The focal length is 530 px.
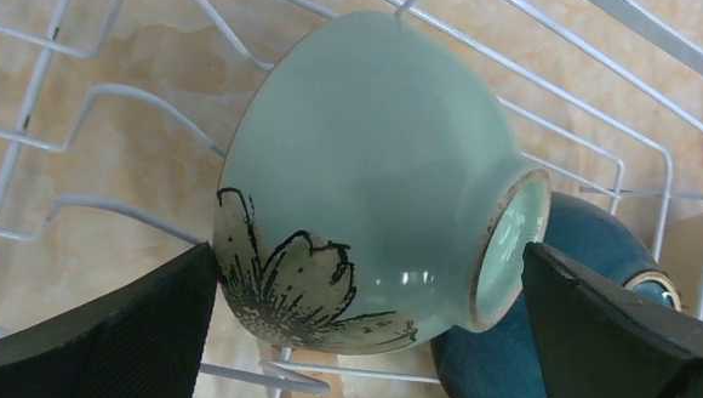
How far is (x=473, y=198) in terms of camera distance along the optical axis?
0.131 m

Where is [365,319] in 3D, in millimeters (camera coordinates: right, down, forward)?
(4, 30, 133)

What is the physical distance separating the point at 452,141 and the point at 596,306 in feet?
0.177

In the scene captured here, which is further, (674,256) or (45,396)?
(674,256)

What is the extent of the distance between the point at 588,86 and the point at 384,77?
0.246 m

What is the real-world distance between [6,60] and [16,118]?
2.0 centimetres

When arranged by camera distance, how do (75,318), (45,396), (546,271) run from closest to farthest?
(45,396) < (75,318) < (546,271)

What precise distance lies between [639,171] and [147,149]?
32.5 cm

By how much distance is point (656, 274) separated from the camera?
0.712 feet

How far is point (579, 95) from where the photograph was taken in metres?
0.328

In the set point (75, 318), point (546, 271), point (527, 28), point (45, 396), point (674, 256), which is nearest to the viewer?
point (45, 396)

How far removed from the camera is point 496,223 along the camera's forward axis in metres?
0.132

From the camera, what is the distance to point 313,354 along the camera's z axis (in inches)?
9.15

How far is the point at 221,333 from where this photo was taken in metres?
0.223

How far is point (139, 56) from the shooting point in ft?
0.666

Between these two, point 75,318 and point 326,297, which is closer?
point 75,318

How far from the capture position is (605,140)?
13.52 inches

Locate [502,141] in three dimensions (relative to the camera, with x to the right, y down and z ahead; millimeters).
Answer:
(42, -16, 143)

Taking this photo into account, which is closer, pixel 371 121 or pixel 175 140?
pixel 371 121

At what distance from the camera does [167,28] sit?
0.680ft

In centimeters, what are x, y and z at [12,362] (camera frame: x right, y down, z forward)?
(-4.4, 2.1, 7.0)

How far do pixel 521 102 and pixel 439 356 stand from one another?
0.511ft

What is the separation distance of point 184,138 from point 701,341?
187 mm
